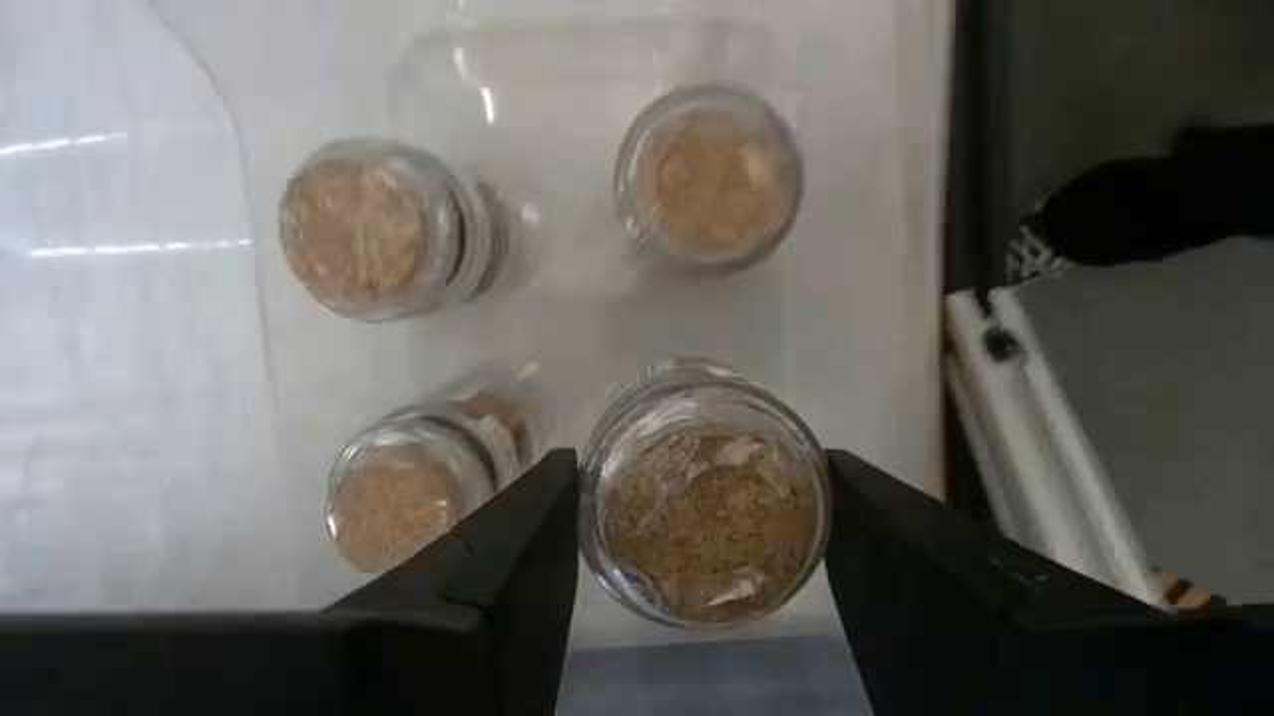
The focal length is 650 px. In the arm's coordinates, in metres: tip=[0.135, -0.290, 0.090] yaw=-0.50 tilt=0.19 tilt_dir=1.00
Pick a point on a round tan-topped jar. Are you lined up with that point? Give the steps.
Round tan-topped jar: pixel (701, 512)
Where the gripper would land: (702, 477)
Gap right in the image ≈ -0.002 m
Gap up in the image ≈ 0.001 m
Image right, in the arm's axes = (cos(yaw), sin(yaw)) = (cos(-0.50), sin(-0.50)) = (0.878, -0.479)
Image up, in the arm's axes = (-sin(yaw), cos(yaw)) = (0.479, 0.878)
Move = gap right × image right + gap up × image up = -0.002 × (0.878, -0.479) + 0.001 × (0.479, 0.878) = (-0.001, 0.002) m
Goal = tip + move = (0.135, -0.290) + (-0.001, 0.002) = (0.134, -0.288) m
Length of the move = √((-0.001)² + 0.002²) = 0.002 m
Lined up (within 0.02 m)? 0.002 < 0.02, so yes
